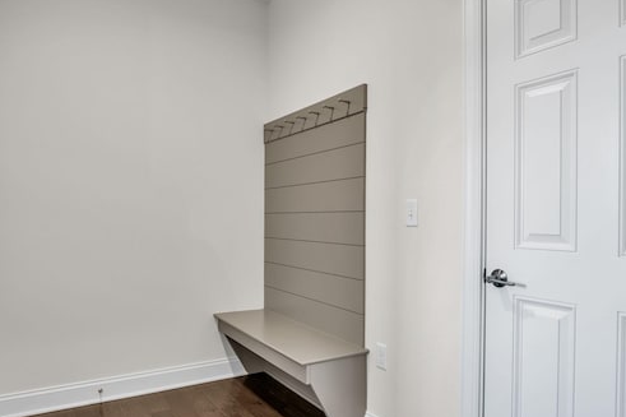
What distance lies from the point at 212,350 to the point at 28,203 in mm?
1479

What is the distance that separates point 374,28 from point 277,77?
1154mm

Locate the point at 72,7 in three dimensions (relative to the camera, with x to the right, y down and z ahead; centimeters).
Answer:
(-145, -121, 289)

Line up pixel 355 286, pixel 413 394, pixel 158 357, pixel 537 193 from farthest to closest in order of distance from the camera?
1. pixel 158 357
2. pixel 355 286
3. pixel 413 394
4. pixel 537 193

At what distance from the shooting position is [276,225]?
338 cm

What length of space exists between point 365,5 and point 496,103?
109cm

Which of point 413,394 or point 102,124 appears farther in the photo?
point 102,124

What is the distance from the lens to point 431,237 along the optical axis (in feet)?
6.71

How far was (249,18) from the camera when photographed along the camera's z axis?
3.50 metres

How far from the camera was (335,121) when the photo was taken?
8.95ft

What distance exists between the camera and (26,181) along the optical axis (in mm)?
2754

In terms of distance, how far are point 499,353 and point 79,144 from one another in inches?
102

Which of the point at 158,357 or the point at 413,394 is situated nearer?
the point at 413,394

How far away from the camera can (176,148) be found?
3.20 meters

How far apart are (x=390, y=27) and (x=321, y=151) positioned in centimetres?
83

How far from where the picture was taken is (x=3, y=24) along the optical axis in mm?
2699

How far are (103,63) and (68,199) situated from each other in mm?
877

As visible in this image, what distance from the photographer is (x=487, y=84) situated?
5.89 feet

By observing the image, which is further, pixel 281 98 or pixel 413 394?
pixel 281 98

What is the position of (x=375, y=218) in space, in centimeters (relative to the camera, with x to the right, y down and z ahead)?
(32, 5, 241)

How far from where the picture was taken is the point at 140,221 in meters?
3.07

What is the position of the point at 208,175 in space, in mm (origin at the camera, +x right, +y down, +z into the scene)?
(-730, -231, 3310)

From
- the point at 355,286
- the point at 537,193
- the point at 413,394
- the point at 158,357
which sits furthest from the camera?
the point at 158,357
